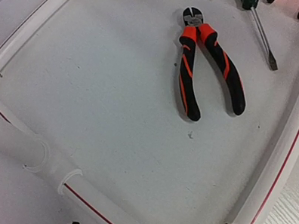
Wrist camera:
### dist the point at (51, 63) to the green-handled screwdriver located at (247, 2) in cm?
Roughly 27.9 cm in a straight line.

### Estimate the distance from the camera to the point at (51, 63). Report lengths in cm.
That's 33.3 cm.

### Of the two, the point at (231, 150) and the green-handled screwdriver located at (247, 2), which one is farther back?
Probably the green-handled screwdriver located at (247, 2).

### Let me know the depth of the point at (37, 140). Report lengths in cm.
Its depth is about 22.0 cm.

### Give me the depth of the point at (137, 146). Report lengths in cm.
Looks like 26.7 cm.

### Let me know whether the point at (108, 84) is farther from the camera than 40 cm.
No.

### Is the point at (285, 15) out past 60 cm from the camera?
No.

